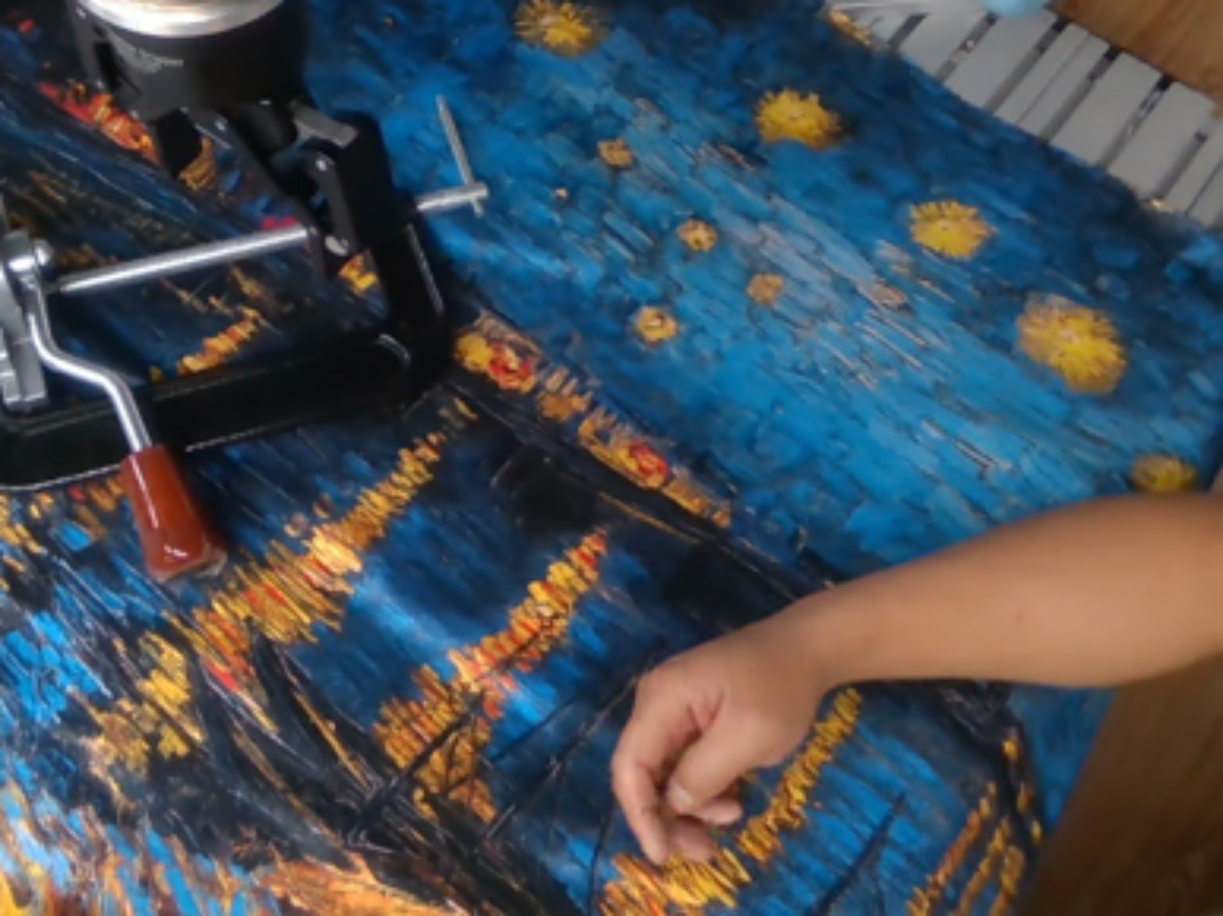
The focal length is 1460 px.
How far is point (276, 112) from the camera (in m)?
0.543
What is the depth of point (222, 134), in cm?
56.0
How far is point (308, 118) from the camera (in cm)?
54.5
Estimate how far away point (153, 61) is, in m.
0.509
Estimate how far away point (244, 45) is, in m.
0.508
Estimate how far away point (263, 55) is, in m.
0.518
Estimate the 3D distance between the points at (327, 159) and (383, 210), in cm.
5.1
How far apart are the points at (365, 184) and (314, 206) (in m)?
0.033
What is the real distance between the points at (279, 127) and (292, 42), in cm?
3.5
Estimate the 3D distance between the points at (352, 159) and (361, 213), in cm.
3.8
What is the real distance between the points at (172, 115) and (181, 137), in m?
0.016
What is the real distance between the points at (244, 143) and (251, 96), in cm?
3.4
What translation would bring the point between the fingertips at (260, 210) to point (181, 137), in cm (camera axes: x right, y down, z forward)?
-3.4, -3.2, -0.2
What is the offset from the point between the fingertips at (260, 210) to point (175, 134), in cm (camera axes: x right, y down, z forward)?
-3.6, -3.3, -0.7
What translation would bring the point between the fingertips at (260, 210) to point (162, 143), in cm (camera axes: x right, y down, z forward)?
-4.1, -2.8, -1.1
